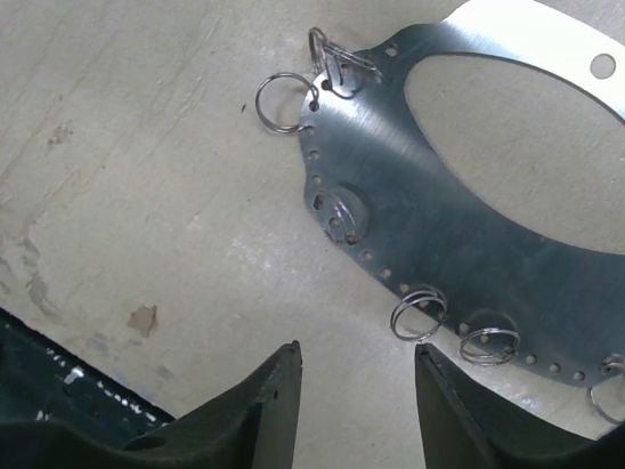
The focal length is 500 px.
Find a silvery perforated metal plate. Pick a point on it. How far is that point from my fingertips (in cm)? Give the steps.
Where the fingertips would meet: pixel (358, 350), depth ≈ 14.8 cm
Silvery perforated metal plate: pixel (592, 306), depth ≈ 18.9 cm
Forward = object depth - fingertip depth = 18.9 - 14.8 = 4.1 cm
Right of the fingertips ≈ 8.9 cm
Down from the fingertips ≈ -0.9 cm
Total distance = sqrt(forward^2 + right^2 + down^2) = sqrt(4.1^2 + 8.9^2 + (-0.9)^2) = 9.8 cm
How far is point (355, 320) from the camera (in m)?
0.209
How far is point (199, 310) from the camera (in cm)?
22.2
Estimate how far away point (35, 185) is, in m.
0.226
